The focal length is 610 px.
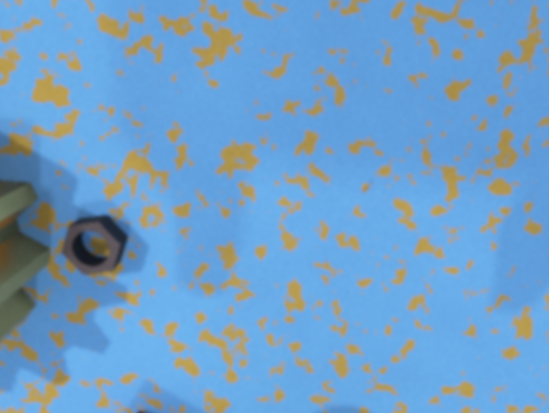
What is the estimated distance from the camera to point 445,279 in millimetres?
115

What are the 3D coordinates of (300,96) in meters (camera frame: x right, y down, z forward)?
(0.005, -0.019, 0.108)

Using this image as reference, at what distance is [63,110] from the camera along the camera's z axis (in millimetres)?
113

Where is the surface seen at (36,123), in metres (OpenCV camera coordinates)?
(-0.042, -0.014, 0.114)

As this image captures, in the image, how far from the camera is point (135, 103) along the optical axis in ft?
0.365

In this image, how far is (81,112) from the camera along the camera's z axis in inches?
4.44

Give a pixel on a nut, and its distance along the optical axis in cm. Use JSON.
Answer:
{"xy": [85, 255], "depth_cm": 11.8}

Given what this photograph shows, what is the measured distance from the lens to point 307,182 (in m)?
0.112

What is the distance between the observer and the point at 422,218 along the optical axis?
0.112 meters

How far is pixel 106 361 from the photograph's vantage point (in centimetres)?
12.7

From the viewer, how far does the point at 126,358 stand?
0.413ft
